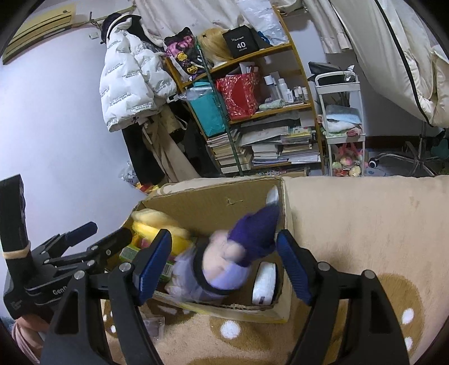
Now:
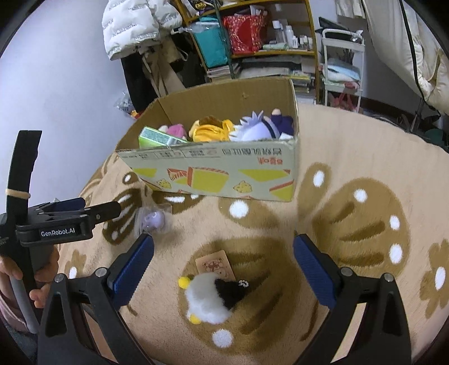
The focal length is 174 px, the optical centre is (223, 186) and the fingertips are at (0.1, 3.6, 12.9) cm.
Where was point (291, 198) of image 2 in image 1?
[286, 320]
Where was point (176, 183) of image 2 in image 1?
[168, 297]
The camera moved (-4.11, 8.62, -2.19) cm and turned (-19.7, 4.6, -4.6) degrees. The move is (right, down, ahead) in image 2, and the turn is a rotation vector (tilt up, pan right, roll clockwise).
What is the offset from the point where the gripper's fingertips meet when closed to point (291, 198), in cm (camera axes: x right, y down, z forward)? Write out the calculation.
Same point in image 1: (286, 320)
Lens distortion: too large to triangulate
Depth ≈ 21.5 cm
Right of the camera ≈ 8.8 cm
Down from the camera ≈ 1.6 cm
From the fingertips = (right, down, depth) − fingertips = (8.8, 1.6, 21.5) − (0.1, 3.6, 12.9) = (8.7, -2.0, 8.6) cm
Is that point where the fingertips would close? no
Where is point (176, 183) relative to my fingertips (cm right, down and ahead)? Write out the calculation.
Same point in image 1: (168, 297)
Lens distortion: too large to triangulate
Depth ≈ 25.5 cm
Right of the camera ≈ -7.1 cm
Down from the camera ≈ -0.4 cm
From the fingertips = (right, down, depth) − fingertips = (-7.1, -0.4, 25.5) − (0.1, 3.6, 12.9) = (-7.2, -4.0, 12.6) cm
Is that point where the fingertips would close? no
